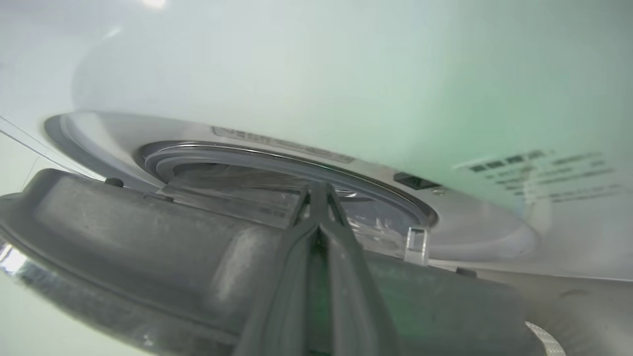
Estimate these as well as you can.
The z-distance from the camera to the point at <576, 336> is 362 mm.
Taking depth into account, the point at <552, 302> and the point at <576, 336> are 56 mm apart.
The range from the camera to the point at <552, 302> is 394 mm.
